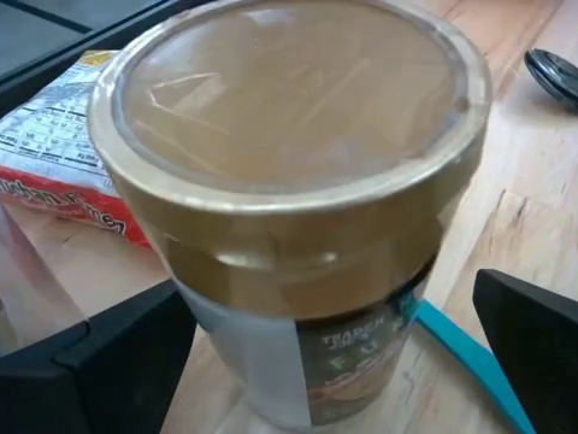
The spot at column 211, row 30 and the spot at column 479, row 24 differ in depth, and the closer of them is the spot at column 211, row 30.
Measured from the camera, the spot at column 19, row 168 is 0.175 meters away.
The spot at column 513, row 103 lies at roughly 0.228 meters from the camera.
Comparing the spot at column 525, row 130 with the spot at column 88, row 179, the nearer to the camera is the spot at column 88, row 179.
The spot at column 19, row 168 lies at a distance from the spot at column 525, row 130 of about 0.254 meters.
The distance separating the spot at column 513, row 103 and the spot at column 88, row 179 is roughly 0.233 meters.
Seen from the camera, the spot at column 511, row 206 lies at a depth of 0.178 meters.
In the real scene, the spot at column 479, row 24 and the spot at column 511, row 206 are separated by 0.192 meters, point to point.
